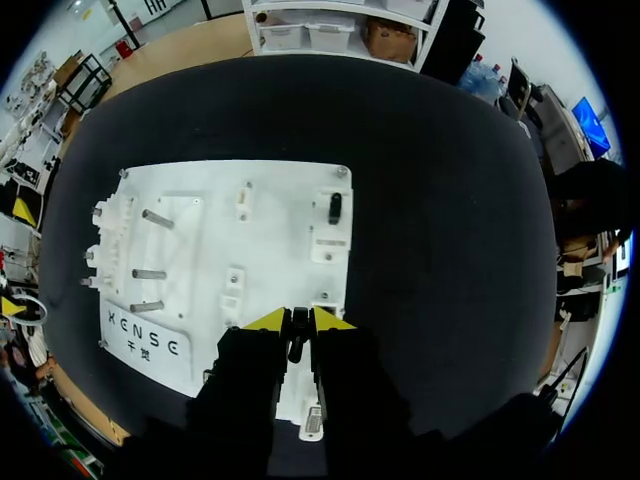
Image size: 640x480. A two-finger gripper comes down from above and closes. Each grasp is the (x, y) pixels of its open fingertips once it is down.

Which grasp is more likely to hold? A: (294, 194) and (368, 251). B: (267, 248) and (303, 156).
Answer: A

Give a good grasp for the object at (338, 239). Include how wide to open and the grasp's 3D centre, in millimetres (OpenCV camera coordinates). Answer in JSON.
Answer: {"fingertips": [[297, 218], [364, 225]], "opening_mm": 53, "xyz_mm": [18, -9, 165]}

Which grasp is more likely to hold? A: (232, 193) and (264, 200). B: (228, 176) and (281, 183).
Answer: A

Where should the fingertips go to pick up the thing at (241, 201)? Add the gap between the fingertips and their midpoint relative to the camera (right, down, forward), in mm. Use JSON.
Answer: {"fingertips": [[231, 195], [265, 199]], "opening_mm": 34, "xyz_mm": [-55, -33, 185]}

